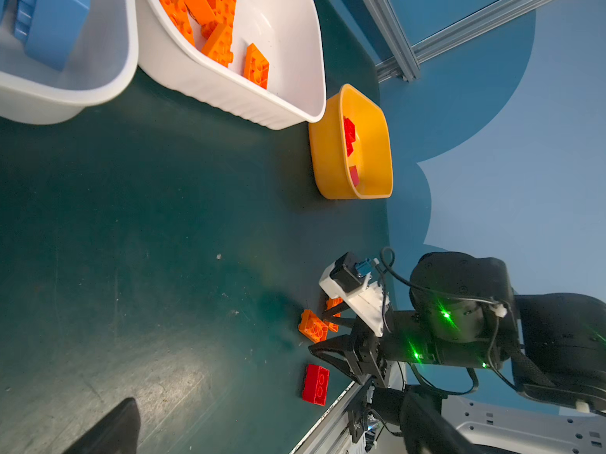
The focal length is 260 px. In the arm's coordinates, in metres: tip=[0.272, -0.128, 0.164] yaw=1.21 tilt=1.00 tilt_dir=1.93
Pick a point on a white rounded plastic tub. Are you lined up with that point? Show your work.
White rounded plastic tub: pixel (279, 25)
Spot straight below the gripper: (113, 337)
Gap right in the image: about 0.168 m
Gap up in the image: about 0.354 m
Image right, in the arm's axes = (cos(yaw), sin(yaw)) = (cos(1.21), sin(1.21)) = (0.353, 0.936)
Image up, in the arm's axes = (-sin(yaw), cos(yaw)) = (-0.936, 0.353)
Move = gap right * image right + gap up * image up = 0.168 * (0.353, 0.936) + 0.354 * (-0.936, 0.353) = (-0.272, 0.282) m
New position = tip + move = (0.272, -0.128) + (-0.272, 0.282) = (0.000, 0.154) m
Distance to move = sqrt((-0.272)^2 + 0.282^2) = 0.392 m
Lined up (within 0.02 m)? 0.392 >= 0.02, so no
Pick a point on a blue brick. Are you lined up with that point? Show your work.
Blue brick: pixel (59, 16)
Spot straight below the gripper: (113, 337)
Gap right in the image: about -0.054 m
Gap up in the image: about 0.170 m
Image right, in the arm's axes = (cos(yaw), sin(yaw)) = (cos(1.21), sin(1.21)) = (0.353, 0.936)
Image up, in the arm's axes = (-sin(yaw), cos(yaw)) = (-0.936, 0.353)
Move = gap right * image right + gap up * image up = -0.054 * (0.353, 0.936) + 0.170 * (-0.936, 0.353) = (-0.178, 0.009) m
New position = tip + move = (0.272, -0.128) + (-0.178, 0.009) = (0.094, -0.119) m
Distance to move = sqrt((-0.178)^2 + 0.009^2) = 0.178 m
Lined up (within 0.02 m)? 0.178 >= 0.02, so no
